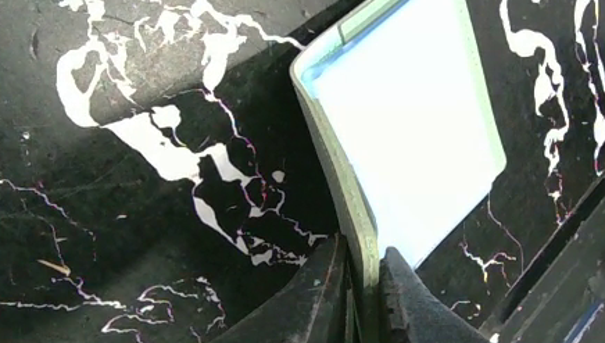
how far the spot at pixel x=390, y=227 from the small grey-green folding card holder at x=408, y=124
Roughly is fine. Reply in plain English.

approx 39mm

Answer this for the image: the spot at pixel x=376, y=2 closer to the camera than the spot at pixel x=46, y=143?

no

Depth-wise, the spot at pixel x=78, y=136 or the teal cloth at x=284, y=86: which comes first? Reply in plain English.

I'd need a view that shows the teal cloth, and this one doesn't.

